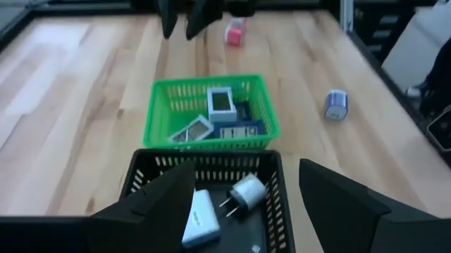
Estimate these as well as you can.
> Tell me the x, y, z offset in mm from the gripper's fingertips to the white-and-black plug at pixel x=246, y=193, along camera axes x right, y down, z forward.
(10, 48, 126)
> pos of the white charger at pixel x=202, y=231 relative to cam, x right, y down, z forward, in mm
(-23, 97, 213)
